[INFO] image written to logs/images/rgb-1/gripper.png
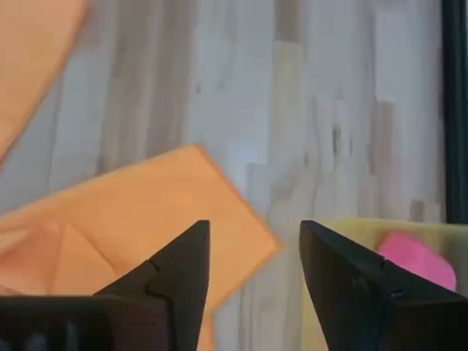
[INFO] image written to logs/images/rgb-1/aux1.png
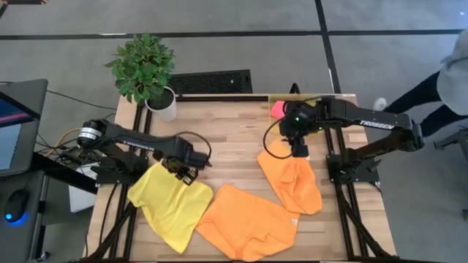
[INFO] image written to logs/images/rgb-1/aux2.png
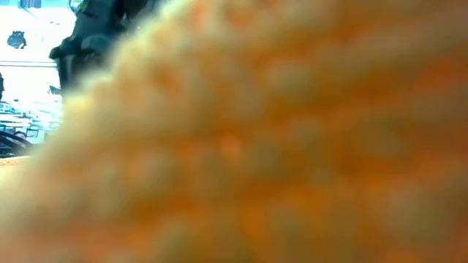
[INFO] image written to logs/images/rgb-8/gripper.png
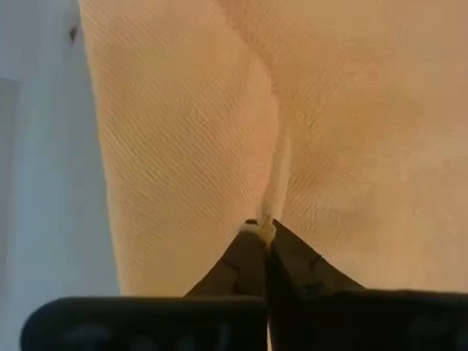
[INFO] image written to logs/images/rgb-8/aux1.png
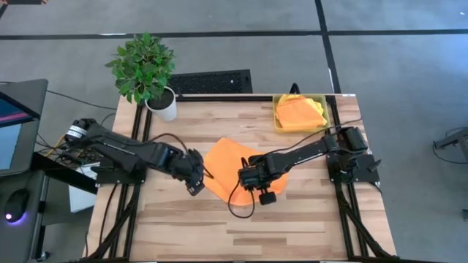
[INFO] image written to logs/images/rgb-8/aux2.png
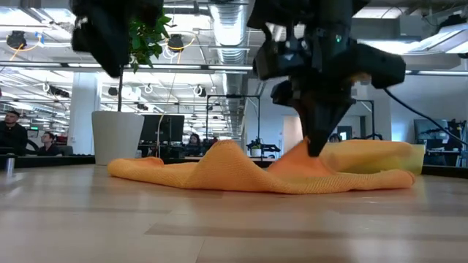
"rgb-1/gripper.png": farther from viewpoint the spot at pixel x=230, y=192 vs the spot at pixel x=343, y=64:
The spot at pixel x=343, y=64.
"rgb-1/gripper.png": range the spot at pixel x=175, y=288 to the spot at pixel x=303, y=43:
37.3 cm.
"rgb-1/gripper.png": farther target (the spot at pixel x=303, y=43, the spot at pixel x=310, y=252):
The spot at pixel x=303, y=43.
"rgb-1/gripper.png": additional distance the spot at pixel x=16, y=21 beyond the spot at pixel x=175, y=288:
24.7 cm.
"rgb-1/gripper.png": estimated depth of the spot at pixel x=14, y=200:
29.4 cm.
